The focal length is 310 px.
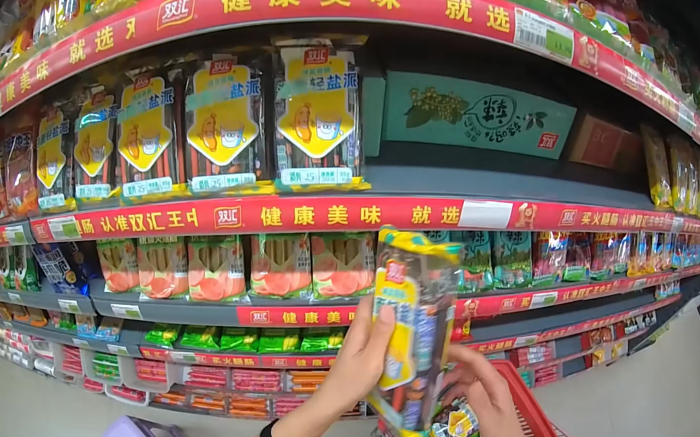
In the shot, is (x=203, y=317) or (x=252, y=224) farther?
(x=203, y=317)

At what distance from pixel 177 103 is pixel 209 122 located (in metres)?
0.068

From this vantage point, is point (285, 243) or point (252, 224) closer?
point (252, 224)

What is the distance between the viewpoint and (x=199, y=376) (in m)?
0.846

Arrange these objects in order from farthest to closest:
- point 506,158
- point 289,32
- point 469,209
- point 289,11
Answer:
point 506,158
point 469,209
point 289,32
point 289,11

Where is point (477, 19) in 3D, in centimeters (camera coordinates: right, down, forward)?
(11.4, -18.1, 21.8)

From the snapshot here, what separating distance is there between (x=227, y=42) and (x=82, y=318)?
0.862 m

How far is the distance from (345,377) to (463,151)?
417 millimetres

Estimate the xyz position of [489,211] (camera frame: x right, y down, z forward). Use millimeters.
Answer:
(188, -12, 390)

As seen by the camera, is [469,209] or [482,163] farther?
[482,163]

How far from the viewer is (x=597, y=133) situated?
0.466 metres

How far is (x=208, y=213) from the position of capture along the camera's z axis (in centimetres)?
36.0

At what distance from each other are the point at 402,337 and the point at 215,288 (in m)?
0.375

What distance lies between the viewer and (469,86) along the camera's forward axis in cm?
42.3

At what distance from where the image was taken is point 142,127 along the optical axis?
0.322m

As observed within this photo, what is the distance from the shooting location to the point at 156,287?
1.633ft

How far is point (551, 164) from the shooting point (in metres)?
0.516

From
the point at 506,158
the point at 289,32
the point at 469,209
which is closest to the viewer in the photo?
the point at 289,32

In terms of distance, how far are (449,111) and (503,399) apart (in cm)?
40.4

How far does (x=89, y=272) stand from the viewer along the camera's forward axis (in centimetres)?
51.5

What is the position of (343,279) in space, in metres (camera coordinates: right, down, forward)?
(-0.012, 0.106, 0.534)

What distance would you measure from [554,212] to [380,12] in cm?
37.2

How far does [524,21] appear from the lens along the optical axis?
21.7 cm
